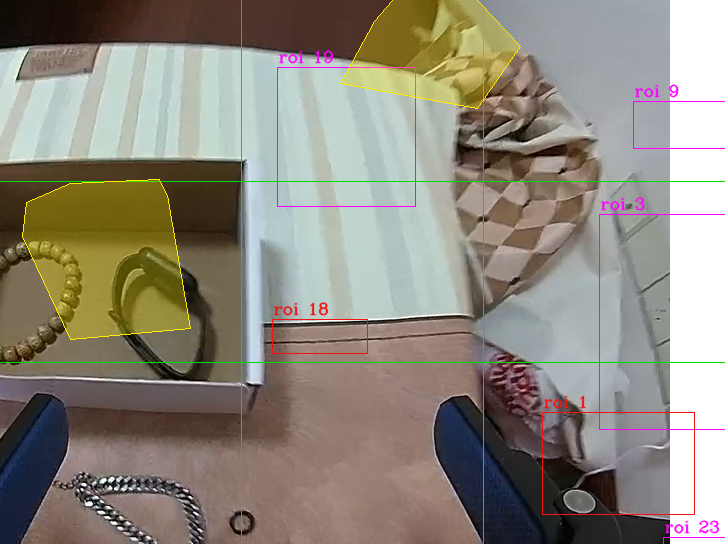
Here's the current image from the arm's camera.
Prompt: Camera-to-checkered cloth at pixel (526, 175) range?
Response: 71.6cm

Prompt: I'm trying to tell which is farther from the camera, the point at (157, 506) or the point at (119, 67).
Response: the point at (119, 67)

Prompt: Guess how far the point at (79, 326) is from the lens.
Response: 25.1cm

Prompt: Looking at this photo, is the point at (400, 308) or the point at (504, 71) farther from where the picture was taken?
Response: the point at (504, 71)

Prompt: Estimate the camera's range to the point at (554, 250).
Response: 66.3cm

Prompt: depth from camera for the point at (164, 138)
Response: 32.8cm

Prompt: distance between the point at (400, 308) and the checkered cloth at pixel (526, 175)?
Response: 52.1cm

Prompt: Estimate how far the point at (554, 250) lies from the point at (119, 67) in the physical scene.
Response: 61.3cm

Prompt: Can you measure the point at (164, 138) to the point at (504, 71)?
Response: 60.7cm

